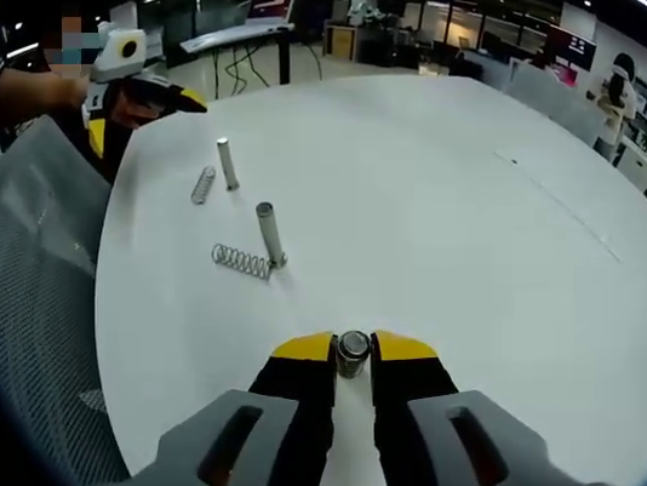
- Tell me the distance from the camera to the spot at pixel x=327, y=138. (in m)
- 0.341 meters
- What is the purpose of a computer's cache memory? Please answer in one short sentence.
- Cache memory stores frequently used data so that the processor can access it quickly.
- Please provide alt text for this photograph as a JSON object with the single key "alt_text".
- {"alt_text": "A gripper with yellow-tipped fingers holds a metal part above a white table on which metal pins and coil springs are placed, with an office in the background."}
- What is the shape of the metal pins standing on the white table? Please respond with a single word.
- Cylindrical
- What's the distance between the spot at pixel x=522, y=121 and the held spring at x=354, y=352 in m?
- 0.756 meters
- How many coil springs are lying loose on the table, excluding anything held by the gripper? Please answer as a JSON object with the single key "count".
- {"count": 2}
